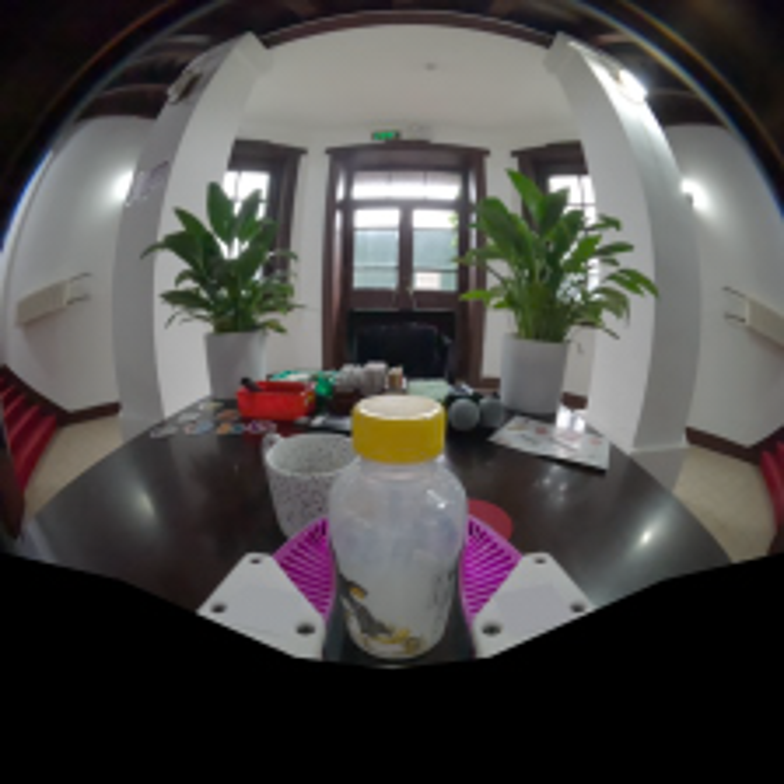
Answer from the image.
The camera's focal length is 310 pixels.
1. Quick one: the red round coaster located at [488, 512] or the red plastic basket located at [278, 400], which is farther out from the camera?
That's the red plastic basket.
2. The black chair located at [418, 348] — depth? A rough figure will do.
Somewhere near 107 cm.
